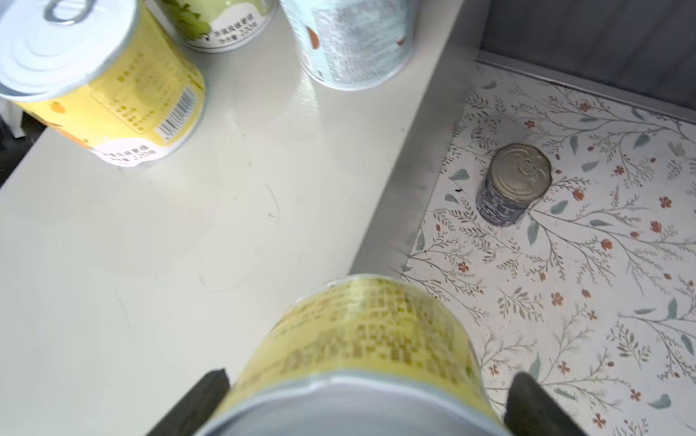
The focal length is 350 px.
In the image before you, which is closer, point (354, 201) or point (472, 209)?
point (354, 201)

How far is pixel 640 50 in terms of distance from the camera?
1.579ft

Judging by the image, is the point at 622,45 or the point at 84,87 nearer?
the point at 84,87

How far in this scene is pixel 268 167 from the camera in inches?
7.55

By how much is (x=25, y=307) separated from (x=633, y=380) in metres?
0.589

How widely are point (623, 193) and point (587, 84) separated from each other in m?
0.185

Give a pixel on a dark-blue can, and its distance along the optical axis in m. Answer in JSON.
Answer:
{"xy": [515, 190], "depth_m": 0.413}

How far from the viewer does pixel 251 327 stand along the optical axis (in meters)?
0.169

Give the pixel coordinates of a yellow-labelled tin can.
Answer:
(363, 331)

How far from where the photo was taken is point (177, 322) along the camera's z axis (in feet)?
0.576

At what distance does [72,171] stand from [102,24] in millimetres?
91

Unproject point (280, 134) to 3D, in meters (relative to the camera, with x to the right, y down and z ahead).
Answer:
(-0.037, -0.044, 0.197)

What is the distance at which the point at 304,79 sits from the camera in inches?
8.08

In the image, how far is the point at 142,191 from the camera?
200 mm

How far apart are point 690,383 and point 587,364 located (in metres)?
0.118

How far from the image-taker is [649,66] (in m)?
0.494

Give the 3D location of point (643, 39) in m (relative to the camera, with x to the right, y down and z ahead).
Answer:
(0.429, -0.242, 0.465)

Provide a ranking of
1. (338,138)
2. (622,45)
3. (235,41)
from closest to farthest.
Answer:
(338,138) < (235,41) < (622,45)

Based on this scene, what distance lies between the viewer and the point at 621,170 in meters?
0.499
